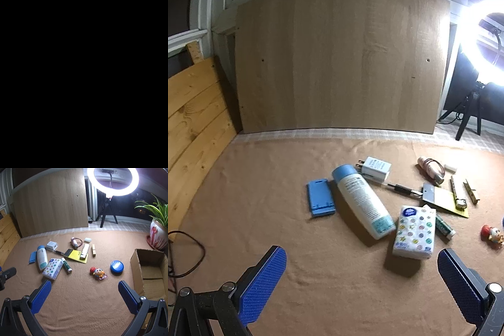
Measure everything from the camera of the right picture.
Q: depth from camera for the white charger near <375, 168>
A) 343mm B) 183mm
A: A
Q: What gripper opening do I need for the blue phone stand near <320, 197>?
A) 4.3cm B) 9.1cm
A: A
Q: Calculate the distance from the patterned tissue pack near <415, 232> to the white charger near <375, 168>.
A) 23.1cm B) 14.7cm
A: B
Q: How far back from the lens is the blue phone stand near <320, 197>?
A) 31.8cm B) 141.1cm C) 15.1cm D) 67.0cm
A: A
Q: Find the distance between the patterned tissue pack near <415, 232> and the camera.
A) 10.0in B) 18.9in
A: A
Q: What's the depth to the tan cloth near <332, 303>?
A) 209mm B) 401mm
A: A
